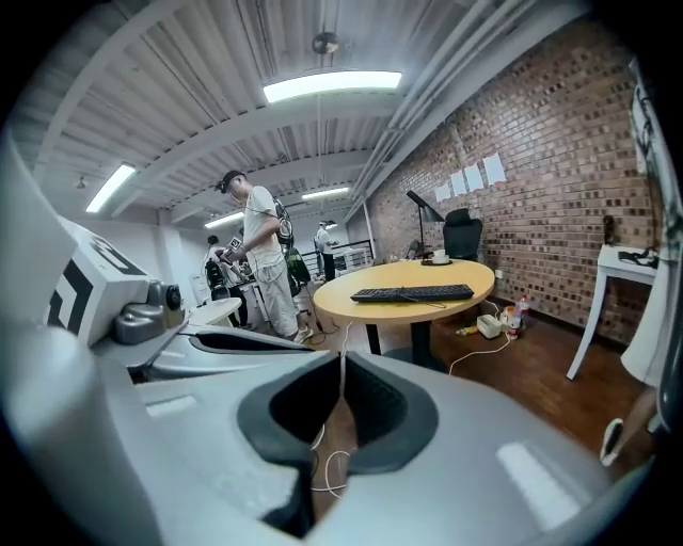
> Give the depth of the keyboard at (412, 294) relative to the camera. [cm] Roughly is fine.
53 cm from the camera.
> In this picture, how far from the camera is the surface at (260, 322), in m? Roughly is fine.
The camera is 2.60 m from the surface at (260, 322).
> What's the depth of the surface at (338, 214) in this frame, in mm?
Roughly 5266 mm.
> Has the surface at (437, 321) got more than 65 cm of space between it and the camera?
Yes
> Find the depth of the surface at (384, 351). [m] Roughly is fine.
The depth is 1.42 m.
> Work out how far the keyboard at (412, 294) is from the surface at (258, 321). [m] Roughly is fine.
~2.89 m
